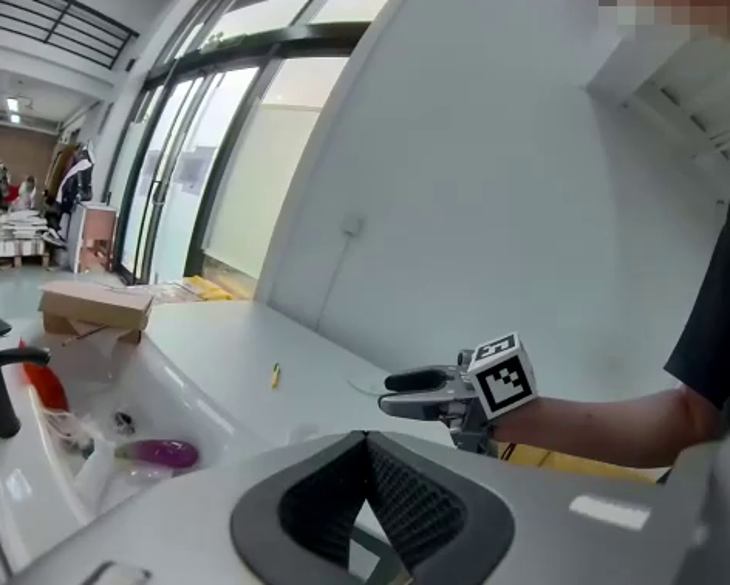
At what distance from the camera does the surface at (303, 277) appear? No need to be exact. ~1081 mm
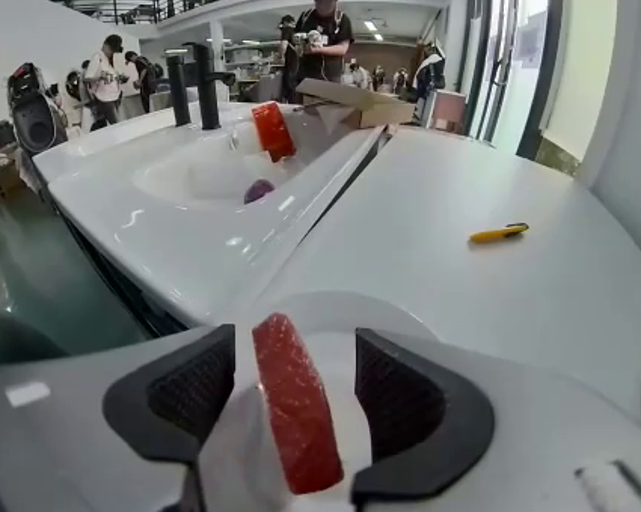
At what distance from the camera does the surface at (192, 220) appear? No need to be exact. ~190 mm
